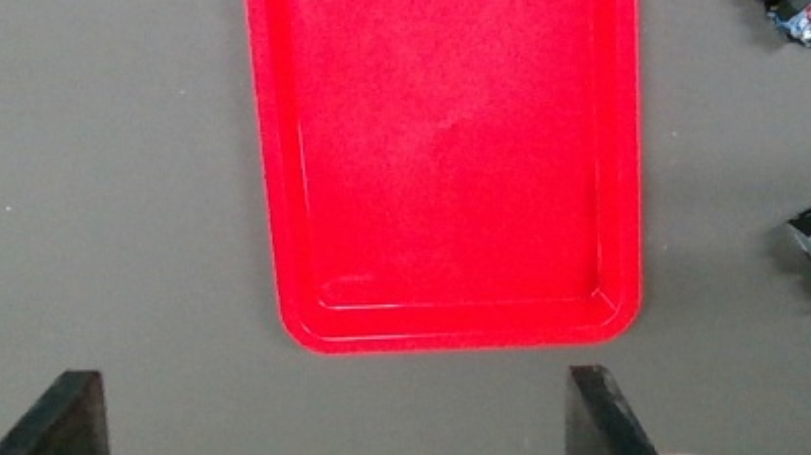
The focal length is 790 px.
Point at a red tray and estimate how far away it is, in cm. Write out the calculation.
Pixel: (442, 114)
Edge pixels: (258, 133), (639, 104)
Size in pixels = √((639 − 258)² + (133 − 104)²) = 382 px
Real size ≈ 26.8 cm
Depth = focal length × real size / size in pixels = 790 × 26.8 / 382 = 55.4 cm
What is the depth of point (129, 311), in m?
0.62
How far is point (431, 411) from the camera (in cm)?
62.4
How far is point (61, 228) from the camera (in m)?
0.61
